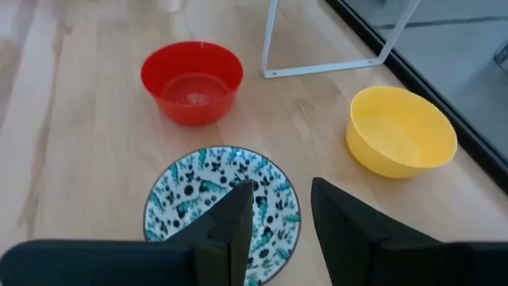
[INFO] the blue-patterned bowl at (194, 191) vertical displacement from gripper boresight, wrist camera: down by 69 millimeters
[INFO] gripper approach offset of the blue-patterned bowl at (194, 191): 115 millimeters
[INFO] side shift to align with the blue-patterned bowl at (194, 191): left by 67 millimeters
